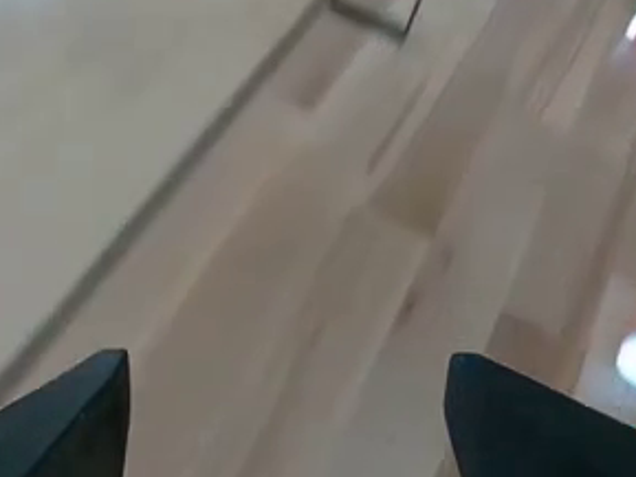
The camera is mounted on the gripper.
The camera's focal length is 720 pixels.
Q1. distance between the spot at (436, 414) and the spot at (522, 262)? Give it in m. Just the number.
A1. 0.101

Q2. In terms of distance from the camera, by what margin does the spot at (628, 60) exceed the spot at (84, 229)? Give it in m. Just the number.
A2. 0.321

Q3. Is the spot at (529, 271) or is the spot at (23, 58) the farther one from the camera?
A3. spot at (529, 271)

Q4. Measure the straight-line distance from the spot at (84, 229) to the spot at (529, 271). Give it in m. Just the number.
A4. 0.262

Q5. Is the camera closer to the spot at (291, 130) than to the spot at (436, 414)? Return a boolean.
A5. False

